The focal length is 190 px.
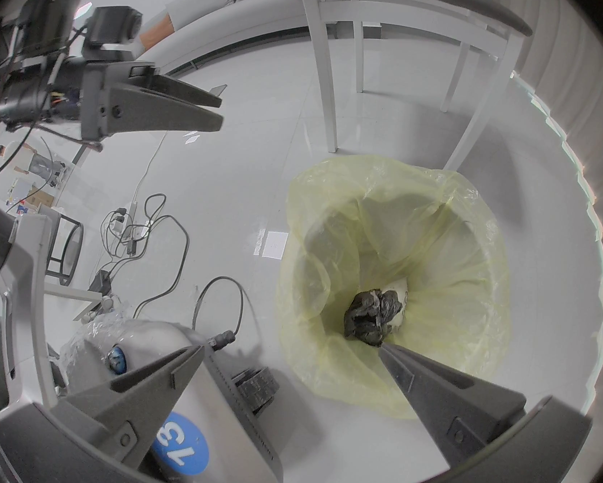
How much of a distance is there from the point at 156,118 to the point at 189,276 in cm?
51.5

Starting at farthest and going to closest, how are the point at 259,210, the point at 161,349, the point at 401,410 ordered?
the point at 259,210
the point at 161,349
the point at 401,410

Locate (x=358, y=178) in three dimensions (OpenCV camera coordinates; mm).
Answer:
(61, -67, 194)

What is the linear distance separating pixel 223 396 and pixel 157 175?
3.047ft

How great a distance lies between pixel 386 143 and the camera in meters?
0.517

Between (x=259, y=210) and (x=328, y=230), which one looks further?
(x=259, y=210)

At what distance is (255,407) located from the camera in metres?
0.237

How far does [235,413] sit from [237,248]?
0.387 meters

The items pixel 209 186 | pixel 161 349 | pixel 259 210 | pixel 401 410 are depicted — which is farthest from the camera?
pixel 209 186

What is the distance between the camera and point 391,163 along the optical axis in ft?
0.624

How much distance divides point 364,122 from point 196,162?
64.8 cm

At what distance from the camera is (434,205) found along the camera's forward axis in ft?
0.593

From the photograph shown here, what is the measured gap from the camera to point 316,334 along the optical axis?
0.165 metres

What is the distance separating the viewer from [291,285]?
0.176 m

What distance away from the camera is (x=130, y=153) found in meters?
0.896

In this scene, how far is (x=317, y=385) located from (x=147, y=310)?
25.22 inches

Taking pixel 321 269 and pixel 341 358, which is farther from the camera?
pixel 321 269

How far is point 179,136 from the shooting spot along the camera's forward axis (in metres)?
0.780

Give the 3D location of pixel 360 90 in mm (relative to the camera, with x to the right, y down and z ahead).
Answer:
(241, -603, 625)

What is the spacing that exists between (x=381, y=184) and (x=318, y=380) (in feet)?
0.665

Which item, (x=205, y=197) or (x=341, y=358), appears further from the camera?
(x=205, y=197)

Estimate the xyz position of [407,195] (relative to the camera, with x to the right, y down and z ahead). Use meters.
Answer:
(0.115, -0.051, 0.188)

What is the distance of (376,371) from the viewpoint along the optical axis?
0.153 metres
